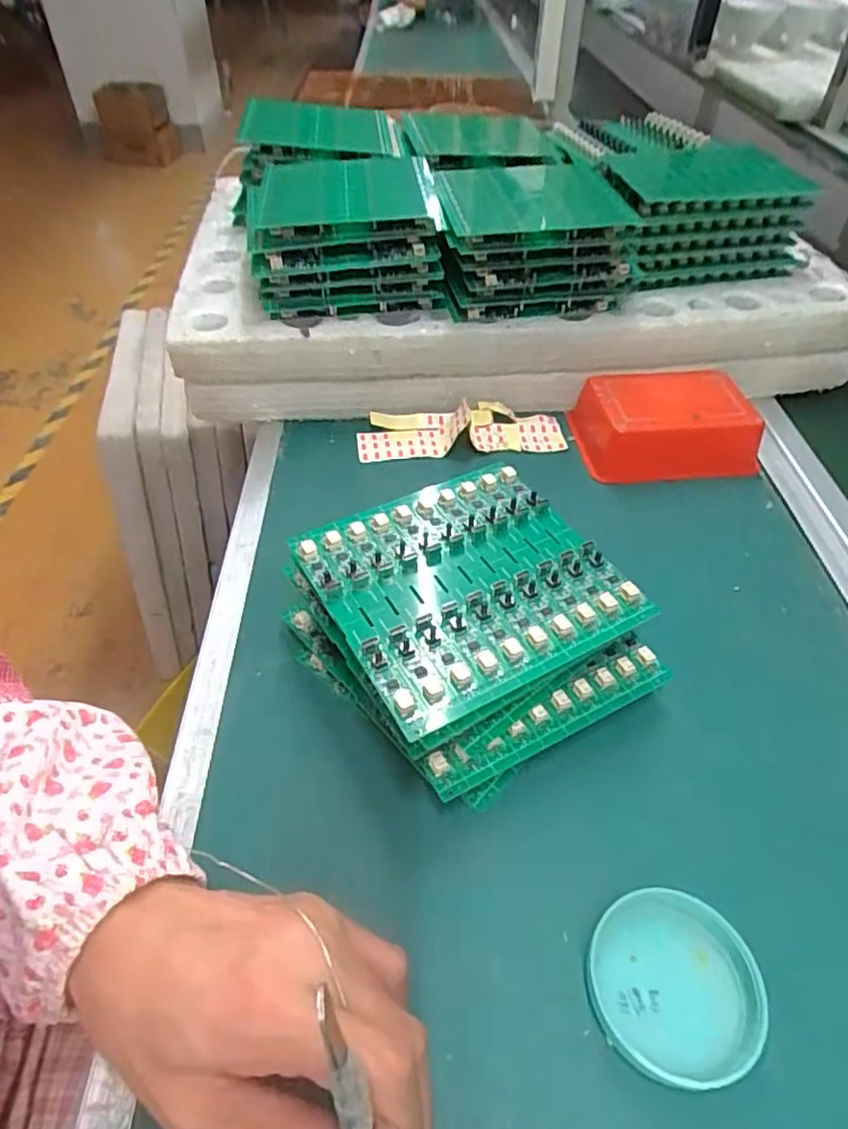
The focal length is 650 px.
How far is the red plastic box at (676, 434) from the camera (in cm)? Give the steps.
Opposite edges: (570, 432), (763, 421)
Physical span ≈ 14.9 cm
Span in the image = √((763 - 570)² + (432 - 421)²) = 193 px
Depth = focal length · physical span / span in the image = 650 · 14.9 / 193 = 50.2 cm
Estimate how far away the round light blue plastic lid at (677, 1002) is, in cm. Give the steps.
Opposite edges: (676, 891), (677, 1089)
Physical span ≈ 7.8 cm
Span in the image = √((677 - 676)² + (1089 - 891)²) = 198 px
Depth = focal length · physical span / span in the image = 650 · 7.8 / 198 = 25.6 cm
